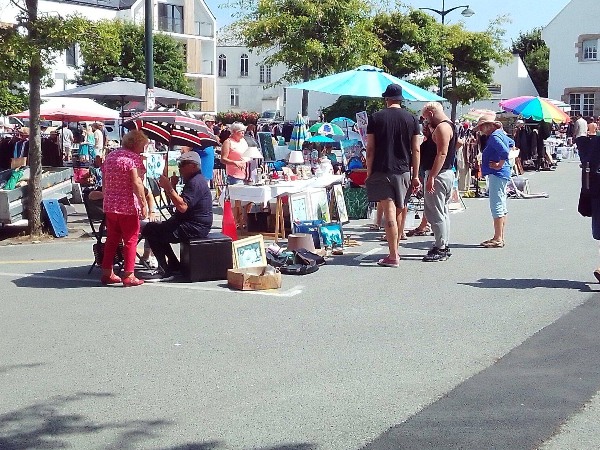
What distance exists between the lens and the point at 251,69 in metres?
69.3

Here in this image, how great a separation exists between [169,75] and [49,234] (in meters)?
36.0

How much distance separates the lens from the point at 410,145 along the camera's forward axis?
380 inches

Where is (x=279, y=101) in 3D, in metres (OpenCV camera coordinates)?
(-1.79, -10.38, 69.02)

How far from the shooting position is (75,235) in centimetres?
1298

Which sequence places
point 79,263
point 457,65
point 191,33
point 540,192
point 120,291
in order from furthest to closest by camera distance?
point 191,33 → point 457,65 → point 540,192 → point 79,263 → point 120,291

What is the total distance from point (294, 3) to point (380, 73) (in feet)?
40.5

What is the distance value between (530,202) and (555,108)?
958cm

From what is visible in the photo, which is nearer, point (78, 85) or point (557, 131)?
point (557, 131)

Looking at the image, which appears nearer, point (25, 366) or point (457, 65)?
point (25, 366)

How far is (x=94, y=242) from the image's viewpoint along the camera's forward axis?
12.3 m

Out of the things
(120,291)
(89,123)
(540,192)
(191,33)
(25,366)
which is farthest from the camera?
(191,33)

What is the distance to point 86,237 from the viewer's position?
12733 millimetres

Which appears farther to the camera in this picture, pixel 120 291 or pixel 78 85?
pixel 78 85

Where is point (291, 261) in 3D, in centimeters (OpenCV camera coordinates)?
(-10, 42, 948)

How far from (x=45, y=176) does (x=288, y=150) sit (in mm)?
8160

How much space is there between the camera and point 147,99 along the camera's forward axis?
15.8 metres

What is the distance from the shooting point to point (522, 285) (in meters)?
8.67

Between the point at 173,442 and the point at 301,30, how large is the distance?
73.3 ft

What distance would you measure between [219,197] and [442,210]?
23.2 ft

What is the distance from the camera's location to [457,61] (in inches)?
1660

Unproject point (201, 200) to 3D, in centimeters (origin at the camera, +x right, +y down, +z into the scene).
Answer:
(-109, -27, 904)

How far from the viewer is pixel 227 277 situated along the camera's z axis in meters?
8.68
